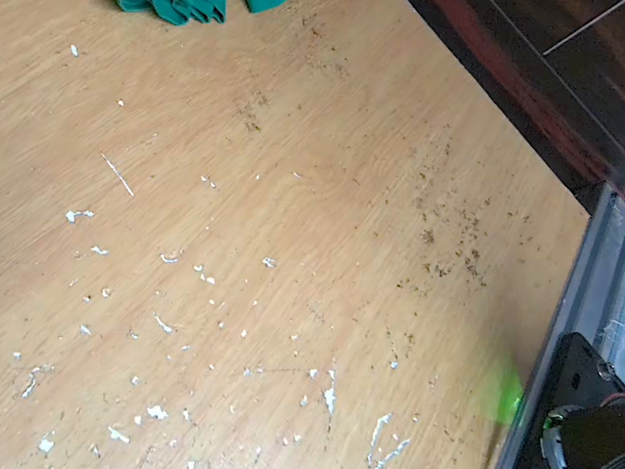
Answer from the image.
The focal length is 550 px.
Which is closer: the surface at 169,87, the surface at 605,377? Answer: surface at 169,87
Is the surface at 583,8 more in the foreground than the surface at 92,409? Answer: Nope
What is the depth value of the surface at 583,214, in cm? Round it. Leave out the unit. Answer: 66
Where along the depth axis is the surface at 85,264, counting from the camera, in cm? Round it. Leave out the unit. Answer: 29
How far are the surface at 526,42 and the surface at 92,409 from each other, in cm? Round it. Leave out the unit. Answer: 56
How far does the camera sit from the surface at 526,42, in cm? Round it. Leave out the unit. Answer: 64
